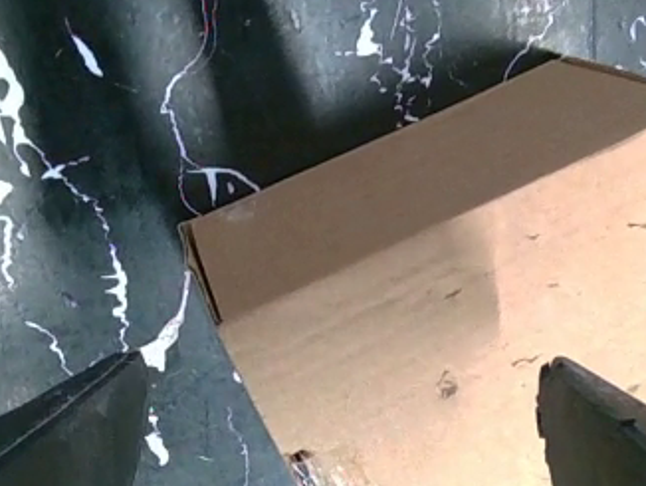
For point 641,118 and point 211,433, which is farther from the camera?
Point 211,433.
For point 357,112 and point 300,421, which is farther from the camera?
Point 357,112.
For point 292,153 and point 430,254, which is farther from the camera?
Point 292,153.
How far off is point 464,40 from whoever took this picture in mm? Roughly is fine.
~202 mm.
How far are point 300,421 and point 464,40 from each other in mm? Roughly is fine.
~108 mm.
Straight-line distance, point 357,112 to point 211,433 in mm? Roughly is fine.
~102 mm.
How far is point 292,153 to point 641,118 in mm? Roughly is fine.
~85 mm.
